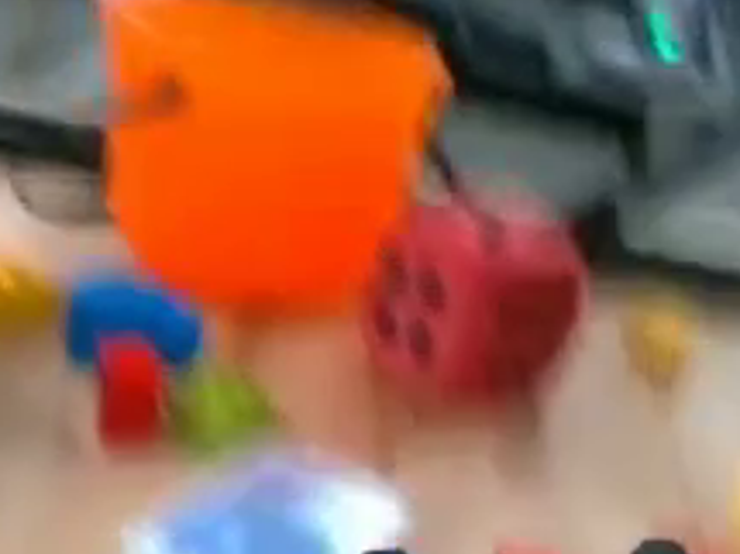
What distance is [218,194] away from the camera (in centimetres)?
55.0

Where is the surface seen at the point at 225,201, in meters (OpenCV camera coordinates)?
(-0.070, -0.035, 0.551)

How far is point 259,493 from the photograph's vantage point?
1.266 feet

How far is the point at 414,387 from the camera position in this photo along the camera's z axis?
51.7 cm

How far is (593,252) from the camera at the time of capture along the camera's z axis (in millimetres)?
749

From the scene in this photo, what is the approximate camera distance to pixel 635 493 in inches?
18.82

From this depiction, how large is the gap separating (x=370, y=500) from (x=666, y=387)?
26.5cm

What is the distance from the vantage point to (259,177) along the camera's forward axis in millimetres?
545

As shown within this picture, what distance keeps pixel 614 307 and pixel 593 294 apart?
0.020 meters

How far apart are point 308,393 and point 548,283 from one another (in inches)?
4.76

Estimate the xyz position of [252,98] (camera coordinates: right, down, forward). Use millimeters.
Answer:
(-53, -81, 526)

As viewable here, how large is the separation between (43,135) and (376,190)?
0.969ft

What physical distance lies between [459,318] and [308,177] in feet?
0.356

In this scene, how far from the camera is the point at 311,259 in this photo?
57.4 centimetres

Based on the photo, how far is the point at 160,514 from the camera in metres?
0.395

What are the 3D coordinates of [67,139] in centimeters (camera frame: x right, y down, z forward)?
(-20.1, -9.0, 76.2)

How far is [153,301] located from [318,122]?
116mm

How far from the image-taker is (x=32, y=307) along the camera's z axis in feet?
1.707
